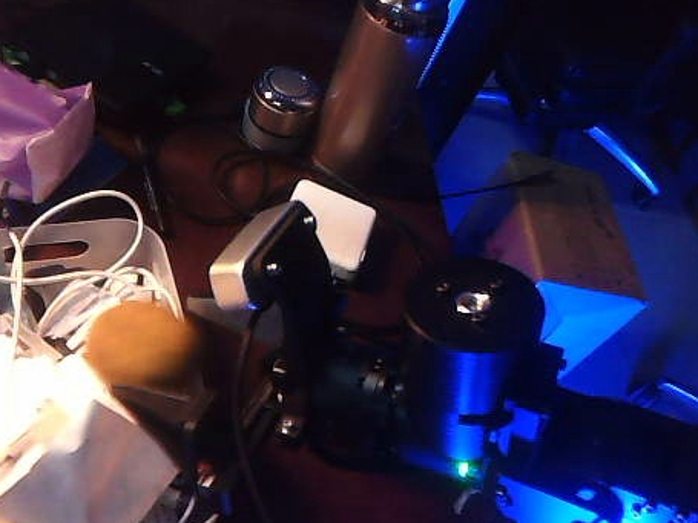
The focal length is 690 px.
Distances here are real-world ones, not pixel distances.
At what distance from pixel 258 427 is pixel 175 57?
449 millimetres

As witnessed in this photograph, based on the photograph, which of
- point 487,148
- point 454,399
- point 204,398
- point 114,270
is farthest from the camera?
point 487,148

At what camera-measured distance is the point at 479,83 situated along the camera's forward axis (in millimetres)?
996

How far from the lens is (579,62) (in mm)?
1685

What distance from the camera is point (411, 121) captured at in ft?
2.590

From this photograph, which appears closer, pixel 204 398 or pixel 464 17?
pixel 204 398

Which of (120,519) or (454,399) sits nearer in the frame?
(454,399)

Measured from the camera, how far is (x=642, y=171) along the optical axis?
88.33 inches

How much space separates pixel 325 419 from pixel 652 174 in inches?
87.88

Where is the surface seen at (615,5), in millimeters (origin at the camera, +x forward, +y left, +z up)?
(1882, -695, 669)

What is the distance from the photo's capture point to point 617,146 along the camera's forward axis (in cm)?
223.7

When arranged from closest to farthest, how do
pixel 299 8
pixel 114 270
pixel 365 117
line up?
pixel 114 270 → pixel 365 117 → pixel 299 8

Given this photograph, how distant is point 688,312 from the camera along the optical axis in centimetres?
199.2

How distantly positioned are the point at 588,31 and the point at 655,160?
804 millimetres

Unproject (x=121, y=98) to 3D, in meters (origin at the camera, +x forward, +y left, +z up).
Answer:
(0.624, 0.205, 0.147)

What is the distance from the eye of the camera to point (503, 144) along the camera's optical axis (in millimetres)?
2164

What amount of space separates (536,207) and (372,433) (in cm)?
42.8

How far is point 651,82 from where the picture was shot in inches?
66.87

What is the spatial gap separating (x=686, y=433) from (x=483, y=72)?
71.9cm

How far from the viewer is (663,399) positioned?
1.754 meters

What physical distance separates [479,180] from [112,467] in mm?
1762

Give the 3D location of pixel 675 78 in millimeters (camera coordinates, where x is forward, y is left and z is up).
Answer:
(1715, -774, 433)

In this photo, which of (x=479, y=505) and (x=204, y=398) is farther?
(x=479, y=505)
